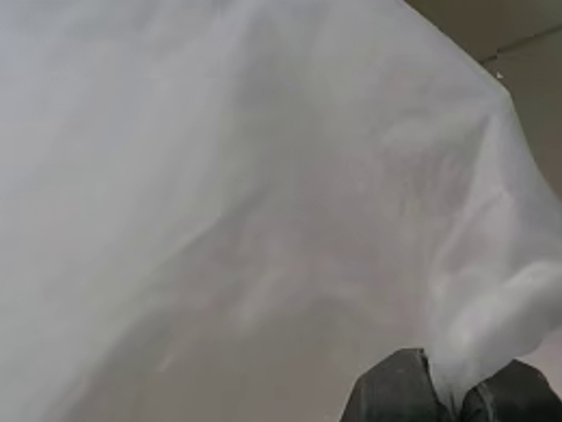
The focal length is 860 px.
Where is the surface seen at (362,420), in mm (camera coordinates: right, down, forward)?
(7, 19, 74)

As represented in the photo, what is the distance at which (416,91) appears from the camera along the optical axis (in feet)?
0.426

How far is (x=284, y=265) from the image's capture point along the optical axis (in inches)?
4.89

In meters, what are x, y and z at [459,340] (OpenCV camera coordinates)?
(0.018, 0.013, 0.087)

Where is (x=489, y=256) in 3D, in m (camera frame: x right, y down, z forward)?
(0.025, 0.005, 0.100)

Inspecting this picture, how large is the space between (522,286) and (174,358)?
5.1 cm

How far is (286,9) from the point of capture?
5.75 inches

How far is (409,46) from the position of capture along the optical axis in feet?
0.443

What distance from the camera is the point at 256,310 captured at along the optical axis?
0.122 meters

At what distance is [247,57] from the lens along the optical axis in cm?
14.2

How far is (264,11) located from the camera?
0.480ft

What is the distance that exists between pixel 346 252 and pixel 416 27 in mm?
40

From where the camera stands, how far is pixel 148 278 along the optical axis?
0.124 meters

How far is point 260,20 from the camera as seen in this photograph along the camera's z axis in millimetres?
146
